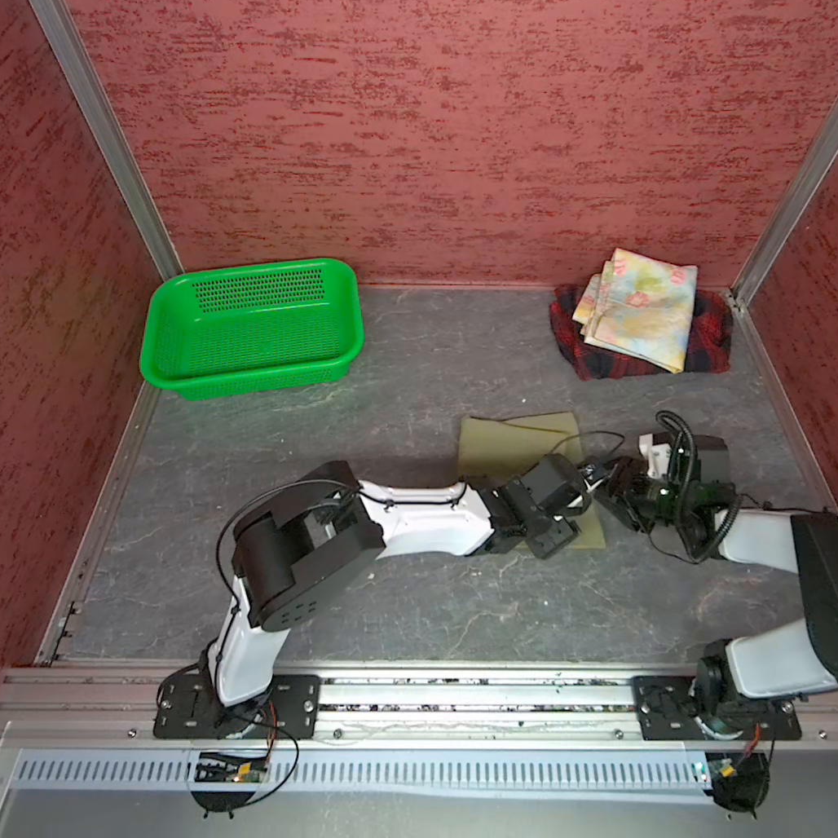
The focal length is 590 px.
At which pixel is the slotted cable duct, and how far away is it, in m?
(686, 770), 0.718 m
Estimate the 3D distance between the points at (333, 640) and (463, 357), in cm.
53.4
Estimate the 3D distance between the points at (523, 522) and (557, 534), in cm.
12.8
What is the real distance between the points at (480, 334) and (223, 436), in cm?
50.8
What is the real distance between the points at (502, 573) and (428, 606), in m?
0.12
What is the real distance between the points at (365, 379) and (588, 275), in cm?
50.5
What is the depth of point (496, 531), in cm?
63.9
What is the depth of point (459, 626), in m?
0.82
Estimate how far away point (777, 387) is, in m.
1.16
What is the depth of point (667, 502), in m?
0.81
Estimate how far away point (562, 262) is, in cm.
122.1
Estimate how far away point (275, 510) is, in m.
0.52
